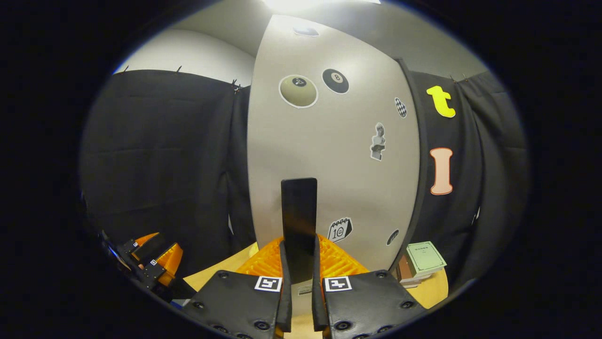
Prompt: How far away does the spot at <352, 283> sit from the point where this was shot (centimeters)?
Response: 6.3 cm, roughly.

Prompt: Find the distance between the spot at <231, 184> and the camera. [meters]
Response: Estimated at 0.822 m.

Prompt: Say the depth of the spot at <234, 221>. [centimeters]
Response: The depth is 84.5 cm.

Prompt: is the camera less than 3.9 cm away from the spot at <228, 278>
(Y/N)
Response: N.

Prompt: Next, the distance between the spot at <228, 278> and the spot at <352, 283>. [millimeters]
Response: Looks like 74 mm.

